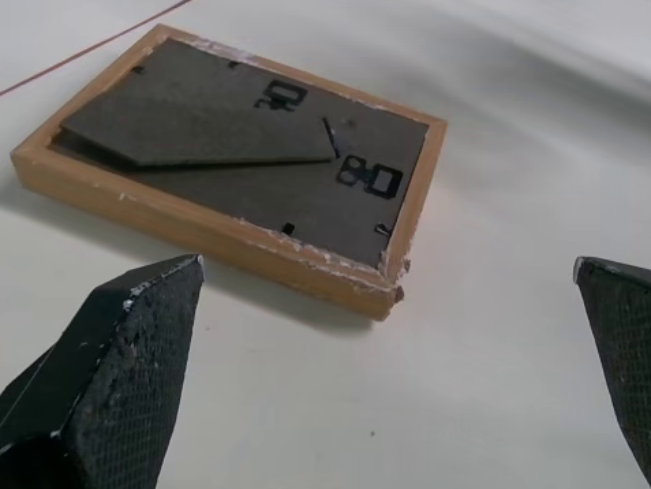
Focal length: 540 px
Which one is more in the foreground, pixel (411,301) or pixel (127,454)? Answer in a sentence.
Pixel (411,301) and pixel (127,454) differ in depth, and the closer of them is pixel (127,454).
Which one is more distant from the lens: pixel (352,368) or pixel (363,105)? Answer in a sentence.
In this photo, of pixel (352,368) and pixel (363,105), the more distant one is pixel (363,105).
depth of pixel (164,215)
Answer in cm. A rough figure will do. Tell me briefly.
The photo places pixel (164,215) at a depth of 20 centimeters.
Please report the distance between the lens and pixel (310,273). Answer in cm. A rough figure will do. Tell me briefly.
The camera sees pixel (310,273) at a depth of 20 centimeters.
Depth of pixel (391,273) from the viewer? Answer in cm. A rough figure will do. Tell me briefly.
The distance between the lens and pixel (391,273) is 20 centimeters.
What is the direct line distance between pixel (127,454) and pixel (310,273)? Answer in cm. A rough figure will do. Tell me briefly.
As the crow flies, pixel (127,454) to pixel (310,273) is 13 centimeters.
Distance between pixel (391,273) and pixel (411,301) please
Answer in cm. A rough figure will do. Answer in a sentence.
Measured point to point, pixel (391,273) and pixel (411,301) are 3 centimeters apart.
